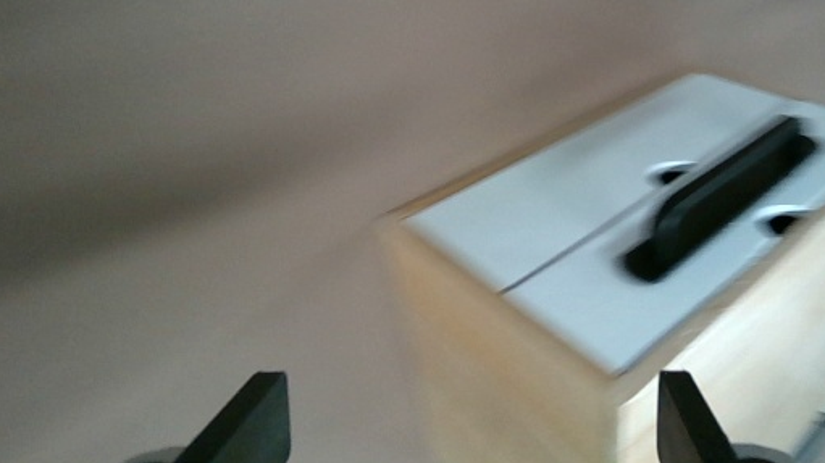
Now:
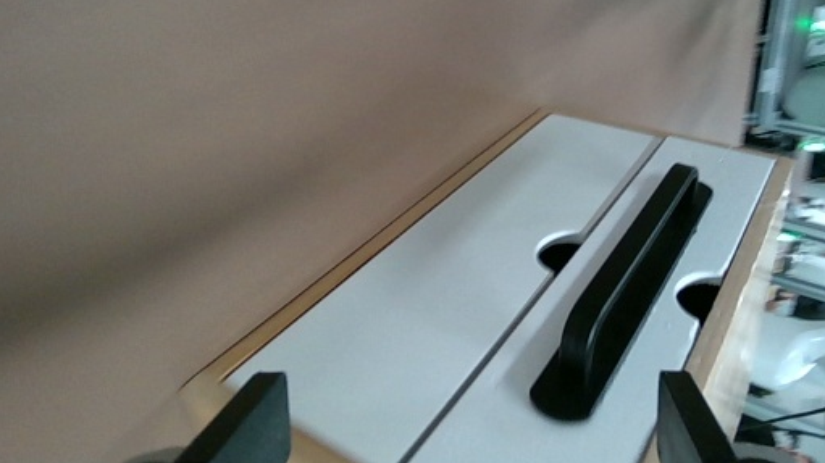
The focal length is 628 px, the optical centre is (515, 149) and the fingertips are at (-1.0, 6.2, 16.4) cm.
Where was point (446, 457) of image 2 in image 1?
[545, 287]
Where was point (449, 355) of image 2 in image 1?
[564, 229]
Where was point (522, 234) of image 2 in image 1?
[644, 159]
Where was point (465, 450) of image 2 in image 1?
[559, 286]
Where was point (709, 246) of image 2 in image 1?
[803, 187]
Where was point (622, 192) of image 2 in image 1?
[736, 136]
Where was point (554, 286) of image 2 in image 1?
[654, 195]
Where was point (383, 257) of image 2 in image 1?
[531, 159]
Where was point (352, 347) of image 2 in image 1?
[494, 213]
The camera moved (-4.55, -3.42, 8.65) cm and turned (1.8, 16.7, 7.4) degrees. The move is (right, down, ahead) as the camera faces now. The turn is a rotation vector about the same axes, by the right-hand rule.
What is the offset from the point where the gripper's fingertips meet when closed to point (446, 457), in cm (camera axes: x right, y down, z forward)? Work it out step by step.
In image 1: (545, 287)
Lens distortion: small
With the camera's turn undone = (545, 287) rotated by (-1.8, -16.7, -7.4) degrees = (379, 319)
Parallax in y = 319 - 457 = -138 px
Pixels from centre = 319 - 149 = 170 px
Depth = (focal length * move down - pixels from centre * move ahead) / parallax = (628 * (-3.42) - 170 * 8.65) / (-138) = (-2147.76 - 1470.5) / (-138) = -3618.26 / (-138) = 26.2 cm
Right of the camera: about -2.9 cm
Down from the camera: about 13.0 cm
From the fingertips = (right, down, depth) - fingertips = (-2.9, 13.0, 26.2) - (-1.0, 6.2, 16.4) = (-1.9, 6.8, 9.8) cm
Between the fingers? no
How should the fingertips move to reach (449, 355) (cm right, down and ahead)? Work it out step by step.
In image 1: (564, 229)
Lens distortion: small
With the camera's turn undone = (564, 229) rotated by (-1.8, -16.7, -7.4) degrees = (391, 256)
Parallax in y = 256 - 355 = -99 px
Pixels from centre = 256 - 149 = 107 px
Depth = (focal length * move down - pixels from centre * move ahead) / parallax = (628 * (-3.42) - 107 * 8.65) / (-99) = (-2147.76 - 925.55) / (-99) = -3073.31 / (-99) = 31.0 cm
Right of the camera = (x - centre x) * depth / focal length = (449 - 515) * 31.0 / 628 = -3.3 cm
Down from the camera = (y - centre y) * depth / focal length = (355 - 149) * 31.0 / 628 = 10.2 cm
From the fingertips = (right, down, depth) - fingertips = (-3.3, 10.2, 31.0) - (-1.0, 6.2, 16.4) = (-2.3, 4.0, 14.6) cm
Between the fingers? no
